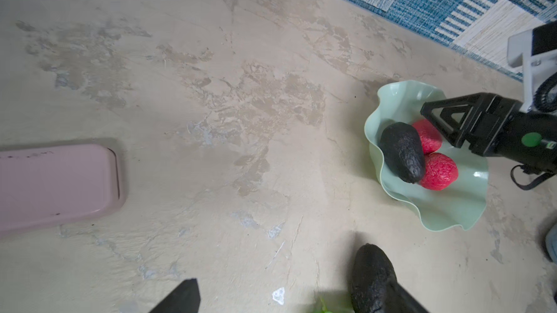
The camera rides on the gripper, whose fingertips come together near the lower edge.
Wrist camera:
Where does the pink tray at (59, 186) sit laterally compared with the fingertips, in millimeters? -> 210 millimeters left
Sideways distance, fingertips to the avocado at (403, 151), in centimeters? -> 17.6 centimeters right
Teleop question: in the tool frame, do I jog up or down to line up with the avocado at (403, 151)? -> down
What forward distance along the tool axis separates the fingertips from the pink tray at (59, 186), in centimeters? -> around 10.9 centimeters
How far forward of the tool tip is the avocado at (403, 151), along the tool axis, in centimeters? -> around 23.3 centimeters
